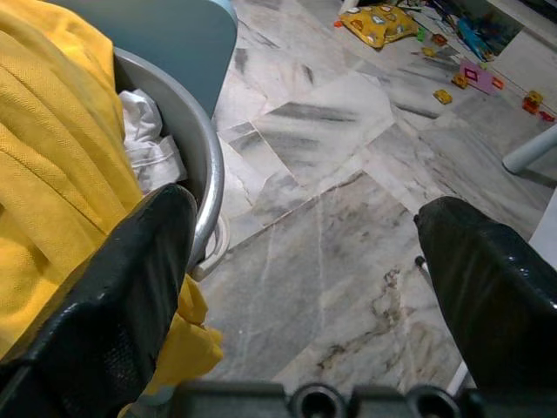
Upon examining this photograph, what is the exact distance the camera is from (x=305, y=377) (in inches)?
31.63

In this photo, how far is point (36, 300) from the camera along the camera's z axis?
0.580 feet

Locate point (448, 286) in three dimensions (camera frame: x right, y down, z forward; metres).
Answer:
(0.042, 0.019, 0.085)

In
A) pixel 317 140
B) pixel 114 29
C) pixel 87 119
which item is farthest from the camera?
pixel 317 140

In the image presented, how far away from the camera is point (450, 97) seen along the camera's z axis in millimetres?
1529

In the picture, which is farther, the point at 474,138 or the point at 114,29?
the point at 474,138

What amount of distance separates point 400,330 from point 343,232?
0.990 ft

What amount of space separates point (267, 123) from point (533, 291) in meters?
1.15

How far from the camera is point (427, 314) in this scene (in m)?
0.96

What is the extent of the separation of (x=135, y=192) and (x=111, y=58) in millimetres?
187

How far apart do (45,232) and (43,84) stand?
0.10 metres

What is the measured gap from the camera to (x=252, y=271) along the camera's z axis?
2.950ft

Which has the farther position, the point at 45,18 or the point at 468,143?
the point at 468,143

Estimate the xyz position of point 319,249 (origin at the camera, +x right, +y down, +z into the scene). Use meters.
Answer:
(0.119, 0.120, 0.979)

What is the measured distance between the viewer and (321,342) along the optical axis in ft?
2.79

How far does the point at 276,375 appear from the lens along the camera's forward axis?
78.9 centimetres

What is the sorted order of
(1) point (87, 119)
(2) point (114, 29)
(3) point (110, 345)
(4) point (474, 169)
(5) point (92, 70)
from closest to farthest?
(3) point (110, 345)
(1) point (87, 119)
(5) point (92, 70)
(2) point (114, 29)
(4) point (474, 169)

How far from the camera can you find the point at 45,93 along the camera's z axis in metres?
0.21

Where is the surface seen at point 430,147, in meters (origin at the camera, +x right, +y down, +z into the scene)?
(0.579, -0.221, 1.323)

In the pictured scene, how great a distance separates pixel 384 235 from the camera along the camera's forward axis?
41.56 inches

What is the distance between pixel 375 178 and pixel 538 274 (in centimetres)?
114.3

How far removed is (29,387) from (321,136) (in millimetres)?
1197

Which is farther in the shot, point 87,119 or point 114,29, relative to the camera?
point 114,29
